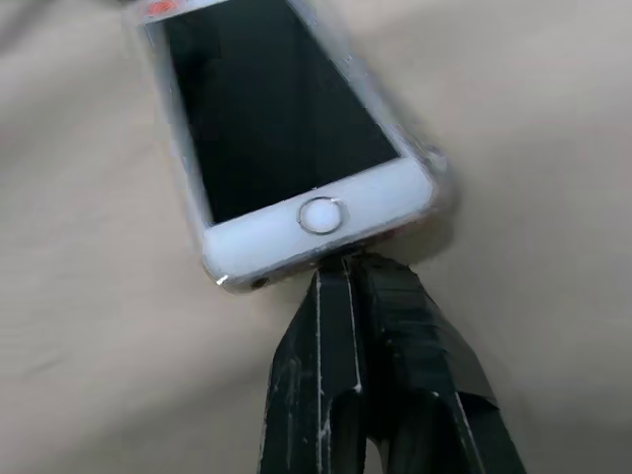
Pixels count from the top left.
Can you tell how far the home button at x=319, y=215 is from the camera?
94 millimeters
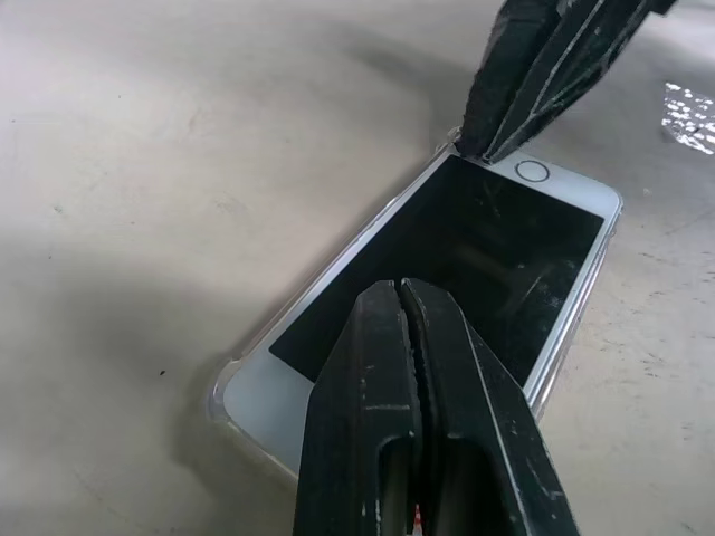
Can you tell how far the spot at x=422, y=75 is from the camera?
174 millimeters
